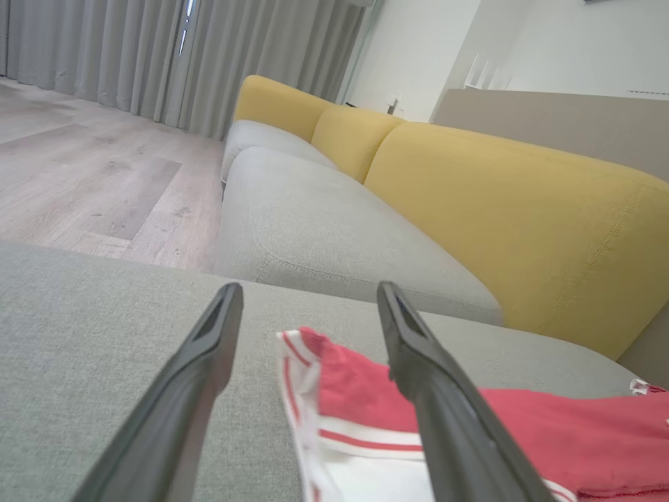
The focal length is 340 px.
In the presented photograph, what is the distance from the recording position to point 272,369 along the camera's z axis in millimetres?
237

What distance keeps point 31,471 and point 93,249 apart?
988 millimetres

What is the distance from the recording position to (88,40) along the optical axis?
2.683 metres

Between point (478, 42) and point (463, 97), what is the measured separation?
34.0 centimetres

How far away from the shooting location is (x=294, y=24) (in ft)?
10.023

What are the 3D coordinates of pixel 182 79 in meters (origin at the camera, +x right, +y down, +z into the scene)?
(-1.363, -1.543, 2.991)

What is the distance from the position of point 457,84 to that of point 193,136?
7.343 feet

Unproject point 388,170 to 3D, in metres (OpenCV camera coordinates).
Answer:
(0.221, -0.335, 1.457)

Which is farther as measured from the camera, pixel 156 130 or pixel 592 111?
pixel 156 130

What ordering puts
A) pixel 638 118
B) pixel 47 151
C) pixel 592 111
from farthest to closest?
pixel 47 151, pixel 592 111, pixel 638 118

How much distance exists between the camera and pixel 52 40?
2.592 meters

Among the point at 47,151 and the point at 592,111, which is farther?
the point at 47,151

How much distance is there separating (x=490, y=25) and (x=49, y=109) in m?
2.713

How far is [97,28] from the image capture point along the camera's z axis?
2688mm

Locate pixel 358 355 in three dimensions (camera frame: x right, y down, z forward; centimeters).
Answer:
(1.9, 8.3, 26.8)

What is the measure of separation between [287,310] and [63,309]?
179 mm

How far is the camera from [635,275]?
2.230 feet

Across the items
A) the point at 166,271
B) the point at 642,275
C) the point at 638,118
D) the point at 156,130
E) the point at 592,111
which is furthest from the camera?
the point at 156,130

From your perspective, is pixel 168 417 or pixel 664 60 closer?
pixel 168 417

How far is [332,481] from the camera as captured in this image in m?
0.171

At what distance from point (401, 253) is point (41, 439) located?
0.627m

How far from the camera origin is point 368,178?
1615mm

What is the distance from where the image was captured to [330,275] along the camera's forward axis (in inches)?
21.87
